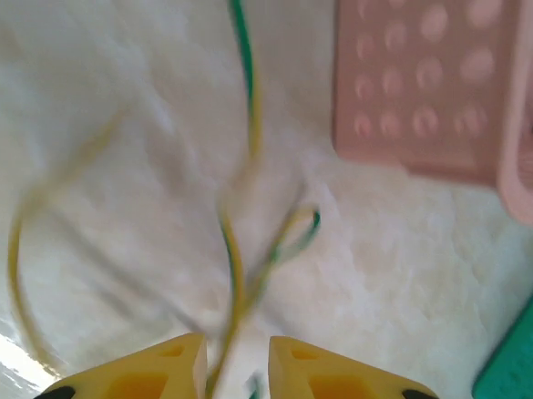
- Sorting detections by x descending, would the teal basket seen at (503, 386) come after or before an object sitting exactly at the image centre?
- Before.
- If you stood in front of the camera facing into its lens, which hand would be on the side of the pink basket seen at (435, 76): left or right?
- Left.
